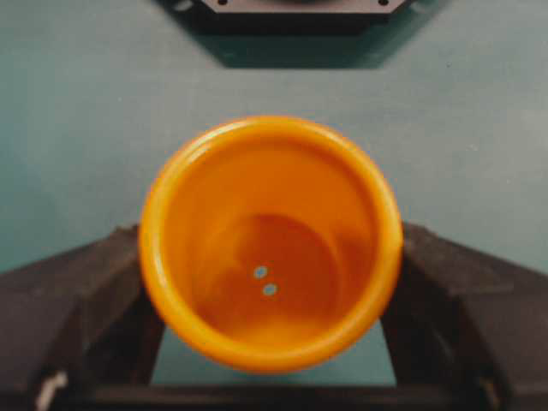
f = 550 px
The scene depth at the orange-yellow cup @ (271, 244) is 16 cm.
In this image, the depth of pixel (210, 171) is roughly 13 cm.
The camera sees pixel (279, 200) at a depth of 15 cm.
Pixel (137, 354) has a depth from the camera of 12 cm.
Behind pixel (505, 303), at a greater camera distance, sits pixel (181, 39), by 18 cm.
